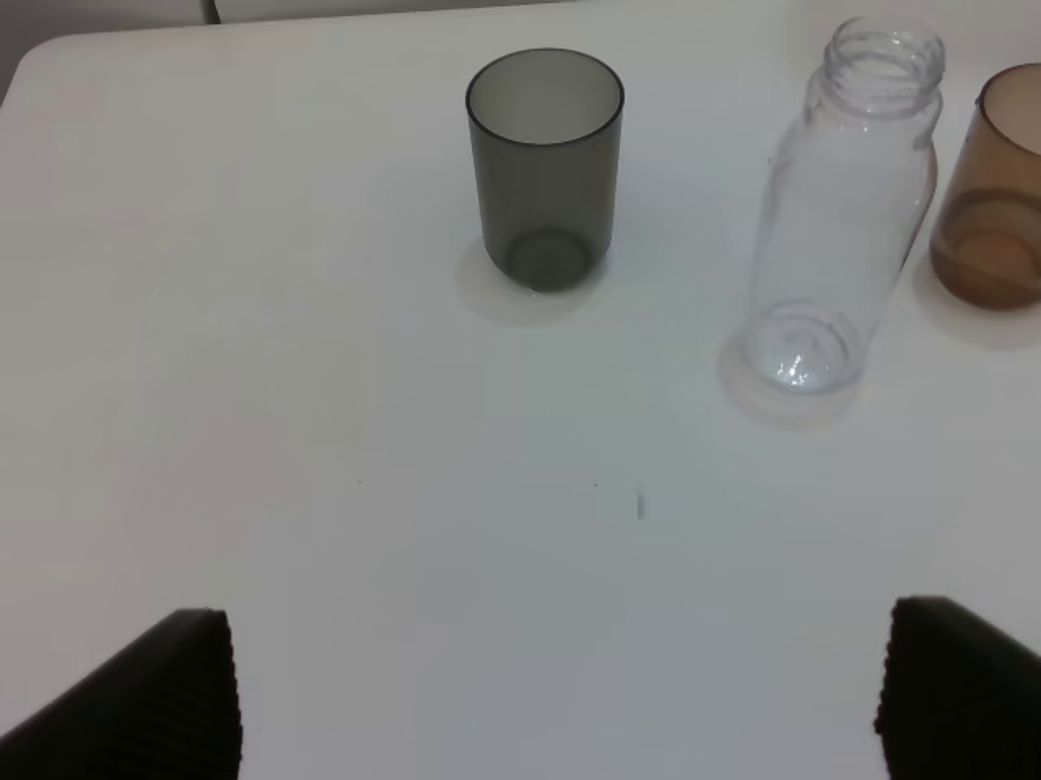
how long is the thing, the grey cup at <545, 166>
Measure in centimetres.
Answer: 11.0 cm
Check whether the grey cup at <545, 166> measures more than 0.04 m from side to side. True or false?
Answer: true
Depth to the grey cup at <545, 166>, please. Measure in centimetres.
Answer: 41.6 cm
